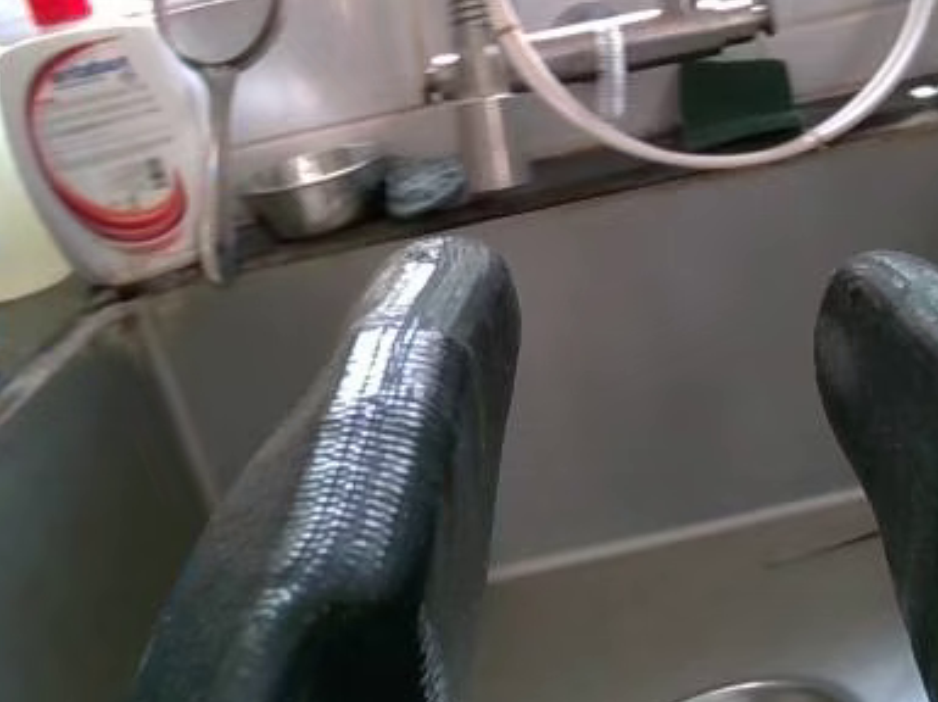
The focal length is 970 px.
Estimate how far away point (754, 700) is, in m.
0.41
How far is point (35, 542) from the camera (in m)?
0.38
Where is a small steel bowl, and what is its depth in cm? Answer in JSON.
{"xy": [315, 193], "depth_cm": 49.8}
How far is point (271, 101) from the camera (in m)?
0.53
